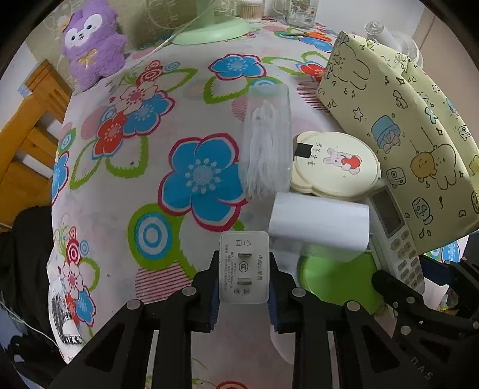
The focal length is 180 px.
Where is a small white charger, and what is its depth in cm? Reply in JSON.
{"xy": [243, 272], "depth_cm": 9.2}
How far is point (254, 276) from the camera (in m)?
0.091
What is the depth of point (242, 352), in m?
0.113
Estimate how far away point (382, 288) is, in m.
0.102
